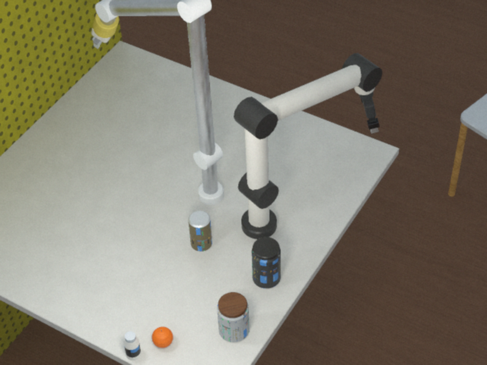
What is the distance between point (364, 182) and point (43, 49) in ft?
3.763

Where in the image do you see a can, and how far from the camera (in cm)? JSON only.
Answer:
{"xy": [200, 230], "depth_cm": 303.1}

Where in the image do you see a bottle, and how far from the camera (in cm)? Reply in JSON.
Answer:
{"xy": [132, 346], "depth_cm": 280.6}

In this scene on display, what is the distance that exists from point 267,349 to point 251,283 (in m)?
0.916

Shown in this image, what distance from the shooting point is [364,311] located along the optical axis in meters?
3.980

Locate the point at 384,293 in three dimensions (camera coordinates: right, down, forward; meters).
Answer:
(0.558, 0.438, 4.037)

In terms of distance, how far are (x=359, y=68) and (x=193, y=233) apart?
698mm

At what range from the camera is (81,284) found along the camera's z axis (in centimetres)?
303.7

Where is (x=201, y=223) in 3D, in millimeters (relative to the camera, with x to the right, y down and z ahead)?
(-125, 123, 3024)

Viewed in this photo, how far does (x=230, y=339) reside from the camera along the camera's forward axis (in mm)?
2870

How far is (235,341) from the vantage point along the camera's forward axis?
287.6 centimetres

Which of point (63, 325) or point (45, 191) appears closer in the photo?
point (63, 325)

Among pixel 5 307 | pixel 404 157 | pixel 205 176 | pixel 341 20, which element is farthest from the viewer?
pixel 341 20

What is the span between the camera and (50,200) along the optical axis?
326.7cm

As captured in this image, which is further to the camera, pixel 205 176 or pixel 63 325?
pixel 205 176

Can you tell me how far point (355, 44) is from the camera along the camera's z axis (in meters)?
5.061

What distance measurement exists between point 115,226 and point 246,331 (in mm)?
589

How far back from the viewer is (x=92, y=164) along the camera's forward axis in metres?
3.369

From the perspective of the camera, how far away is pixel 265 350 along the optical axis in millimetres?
3872
